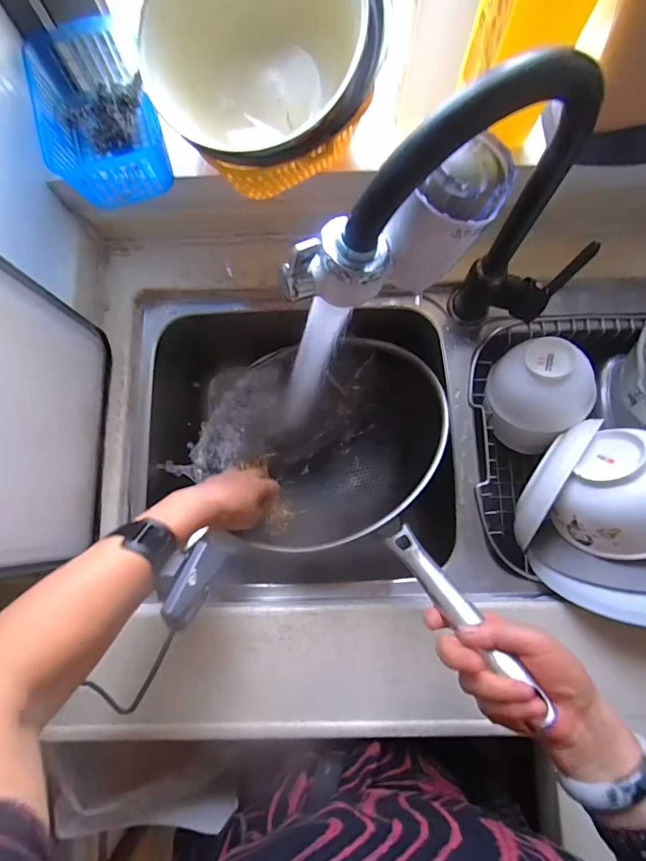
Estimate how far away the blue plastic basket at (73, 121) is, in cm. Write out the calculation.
Opposite edges: (69, 21), (119, 206)
Physical span ≈ 20.4 cm
Span in pixels = √((119 - 69)² + (206 - 21)²) = 192 px
Focal length ≈ 440 px
Distance from the camera = focal length · physical span / span in pixels = 440 · 20.4 / 192 = 46.8 cm
